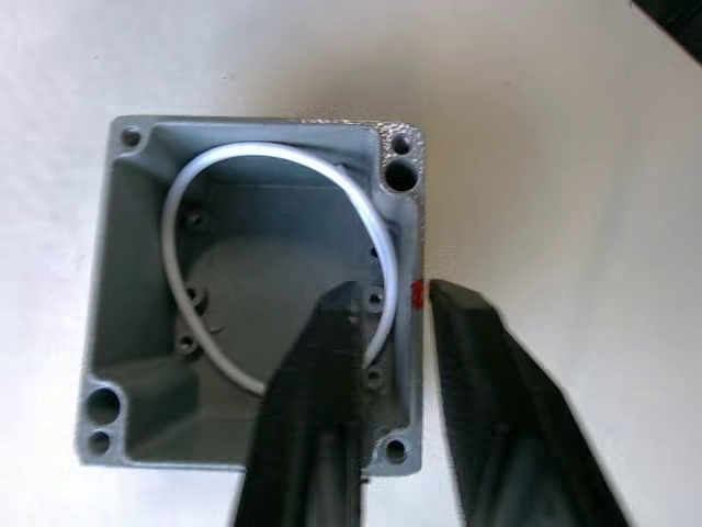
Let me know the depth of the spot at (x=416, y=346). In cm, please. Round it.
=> 9 cm
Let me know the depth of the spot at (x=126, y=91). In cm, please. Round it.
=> 13 cm
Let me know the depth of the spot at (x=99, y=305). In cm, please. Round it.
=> 9 cm
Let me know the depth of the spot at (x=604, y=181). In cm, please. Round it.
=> 13 cm
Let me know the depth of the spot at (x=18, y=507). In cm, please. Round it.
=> 11 cm
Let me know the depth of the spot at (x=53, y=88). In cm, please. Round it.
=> 13 cm
